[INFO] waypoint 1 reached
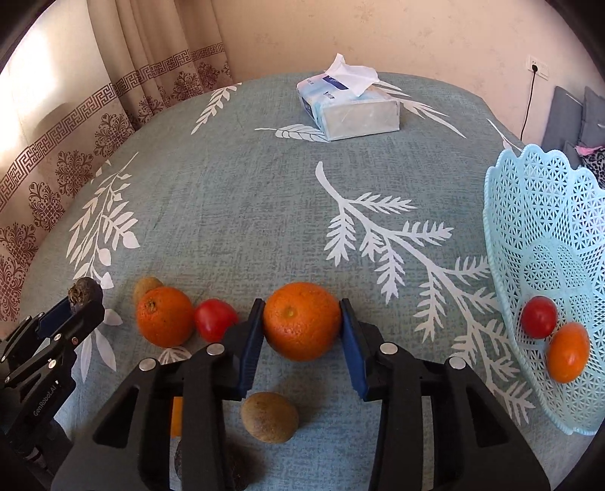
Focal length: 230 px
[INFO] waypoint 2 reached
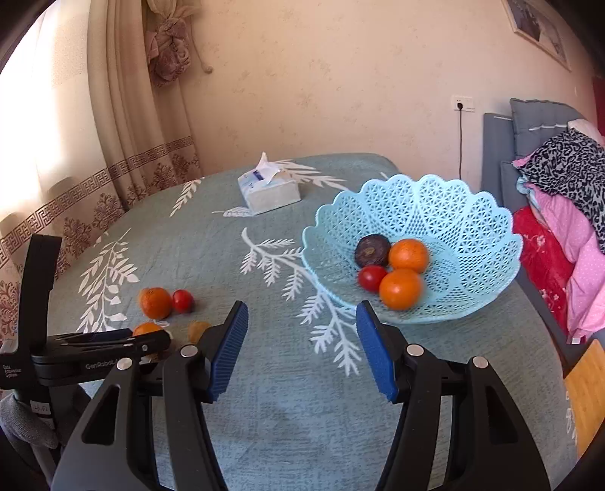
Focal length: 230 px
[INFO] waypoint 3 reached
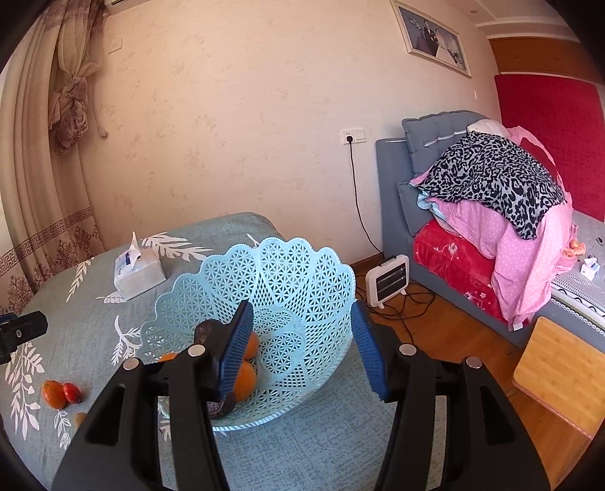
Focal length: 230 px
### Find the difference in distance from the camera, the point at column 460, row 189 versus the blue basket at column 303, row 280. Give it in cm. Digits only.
72.3

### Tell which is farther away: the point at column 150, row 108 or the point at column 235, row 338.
point at column 150, row 108

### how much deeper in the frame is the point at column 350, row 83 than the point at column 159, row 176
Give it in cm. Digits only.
17.7

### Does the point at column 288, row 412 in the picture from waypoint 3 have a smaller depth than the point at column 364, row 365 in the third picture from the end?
no

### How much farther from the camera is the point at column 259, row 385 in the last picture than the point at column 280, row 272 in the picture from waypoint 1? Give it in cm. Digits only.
2.3

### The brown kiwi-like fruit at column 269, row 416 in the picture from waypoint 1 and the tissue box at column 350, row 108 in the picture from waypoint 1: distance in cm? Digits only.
25.4

